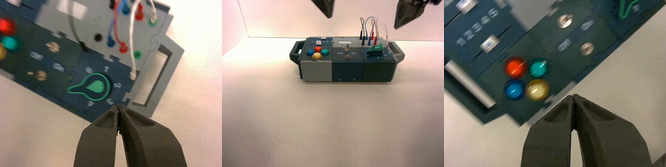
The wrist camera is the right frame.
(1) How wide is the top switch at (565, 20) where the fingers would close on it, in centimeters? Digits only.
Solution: 2
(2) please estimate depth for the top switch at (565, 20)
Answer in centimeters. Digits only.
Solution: 26
